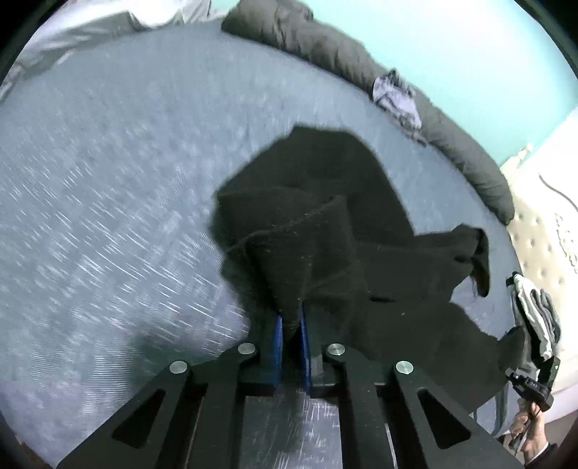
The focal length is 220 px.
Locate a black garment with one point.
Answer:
(336, 202)

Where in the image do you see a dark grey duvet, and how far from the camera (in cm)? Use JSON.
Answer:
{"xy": [361, 65], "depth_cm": 56.2}

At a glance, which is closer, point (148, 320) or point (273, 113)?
point (148, 320)

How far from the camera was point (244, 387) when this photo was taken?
6.6cm

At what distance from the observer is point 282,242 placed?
12.1cm

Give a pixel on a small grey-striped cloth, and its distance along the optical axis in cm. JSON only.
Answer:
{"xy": [397, 97], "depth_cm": 61.3}

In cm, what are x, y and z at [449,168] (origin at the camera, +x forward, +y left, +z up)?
(72.8, -68.6, 32.4)

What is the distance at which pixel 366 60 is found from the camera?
56.0 centimetres

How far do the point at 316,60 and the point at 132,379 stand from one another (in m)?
0.894

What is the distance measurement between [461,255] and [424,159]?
46.1cm

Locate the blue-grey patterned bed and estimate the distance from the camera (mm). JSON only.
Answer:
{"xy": [108, 180], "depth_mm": 135}

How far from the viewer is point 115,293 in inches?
4.25

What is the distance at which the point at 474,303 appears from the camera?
0.374 m

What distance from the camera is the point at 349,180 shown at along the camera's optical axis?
0.762 feet

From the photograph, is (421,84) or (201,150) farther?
(421,84)

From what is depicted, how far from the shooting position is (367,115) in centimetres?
51.2

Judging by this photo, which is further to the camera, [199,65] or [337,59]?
[337,59]

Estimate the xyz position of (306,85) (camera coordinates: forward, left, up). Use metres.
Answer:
(0.439, -0.041, 0.387)

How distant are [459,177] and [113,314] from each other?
1.151m

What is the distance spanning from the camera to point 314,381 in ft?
0.215
